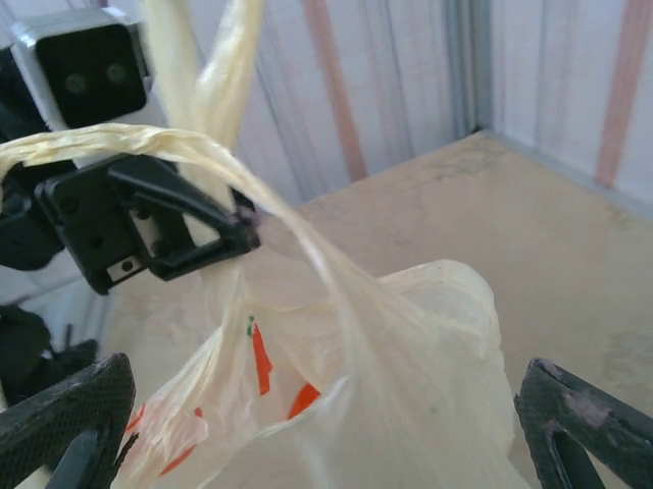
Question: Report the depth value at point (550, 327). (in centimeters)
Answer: Roughly 40.3cm

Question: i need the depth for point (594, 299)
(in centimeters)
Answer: Roughly 41.4cm

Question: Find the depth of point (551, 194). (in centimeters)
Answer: Roughly 55.9cm

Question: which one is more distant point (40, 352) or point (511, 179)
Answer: Point (511, 179)

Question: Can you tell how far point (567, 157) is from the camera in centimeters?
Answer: Roughly 61.6cm

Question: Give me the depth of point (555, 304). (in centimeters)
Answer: Roughly 42.3cm

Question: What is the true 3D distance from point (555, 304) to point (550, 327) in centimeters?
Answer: Roughly 3.3cm

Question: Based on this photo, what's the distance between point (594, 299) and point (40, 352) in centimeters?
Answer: Roughly 60.7cm

